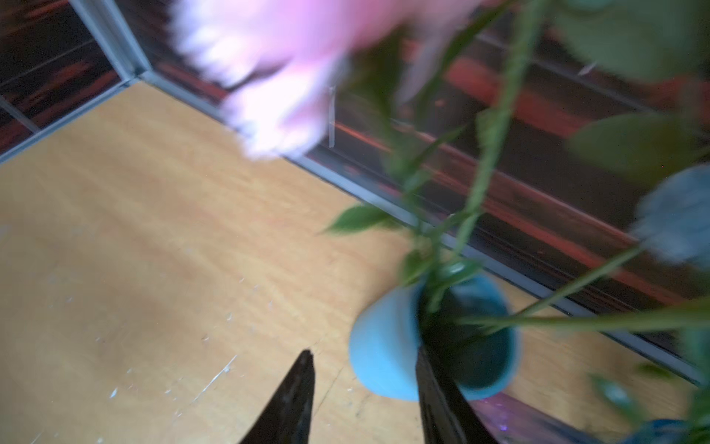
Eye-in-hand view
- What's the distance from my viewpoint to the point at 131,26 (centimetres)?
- Roughly 43.8 centimetres from the viewpoint.
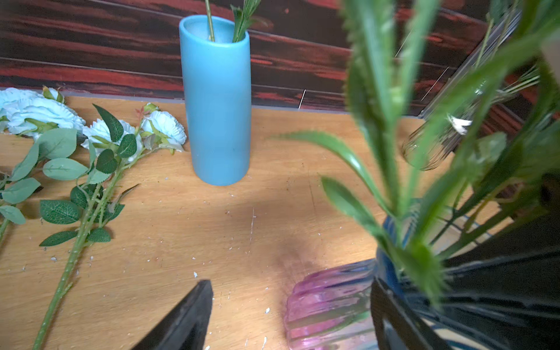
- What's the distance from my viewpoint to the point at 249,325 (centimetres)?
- Roughly 24.5 centimetres from the viewpoint.
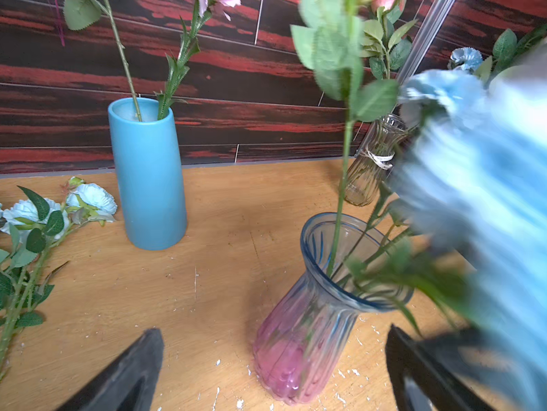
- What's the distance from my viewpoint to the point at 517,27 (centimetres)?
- Roughly 53.4 centimetres from the viewpoint.
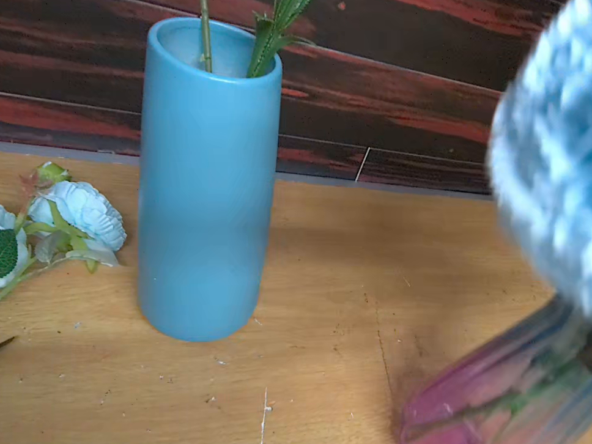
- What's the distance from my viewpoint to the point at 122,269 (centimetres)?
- Roughly 39.0 centimetres from the viewpoint.
